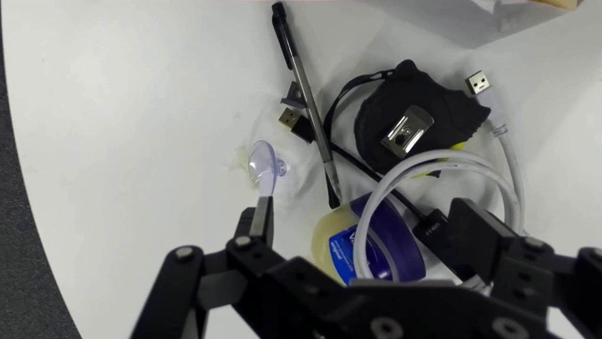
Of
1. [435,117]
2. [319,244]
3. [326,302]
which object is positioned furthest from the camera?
[319,244]

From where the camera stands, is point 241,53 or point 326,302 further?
point 241,53

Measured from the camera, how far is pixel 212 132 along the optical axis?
26.0 centimetres

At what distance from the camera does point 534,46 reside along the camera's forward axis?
22.1 centimetres

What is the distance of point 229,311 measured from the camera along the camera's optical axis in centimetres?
29.3

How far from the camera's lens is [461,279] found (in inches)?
9.89

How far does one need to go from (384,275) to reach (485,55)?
169 millimetres

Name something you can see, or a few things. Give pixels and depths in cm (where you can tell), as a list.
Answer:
- tape measure (441, 110): 20.7 cm
- black adapter (434, 231): 24.2 cm
- table (141, 141): 26.8 cm
- jar (340, 250): 22.4 cm
- suction cup (262, 167): 26.1 cm
- white cable (362, 243)

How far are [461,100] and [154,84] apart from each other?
22.6 centimetres

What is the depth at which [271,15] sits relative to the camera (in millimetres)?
237

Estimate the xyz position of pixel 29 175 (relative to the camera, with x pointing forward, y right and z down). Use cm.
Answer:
(28.6, -23.7, 0.6)

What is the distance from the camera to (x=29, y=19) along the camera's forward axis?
0.846 ft

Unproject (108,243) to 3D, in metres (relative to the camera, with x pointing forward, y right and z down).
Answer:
(0.291, -0.169, 0.067)

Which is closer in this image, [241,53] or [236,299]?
[236,299]

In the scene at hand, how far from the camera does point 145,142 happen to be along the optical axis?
0.268 meters

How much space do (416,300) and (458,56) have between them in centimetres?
20.2

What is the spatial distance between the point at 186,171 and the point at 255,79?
0.312 ft

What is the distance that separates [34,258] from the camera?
1200mm
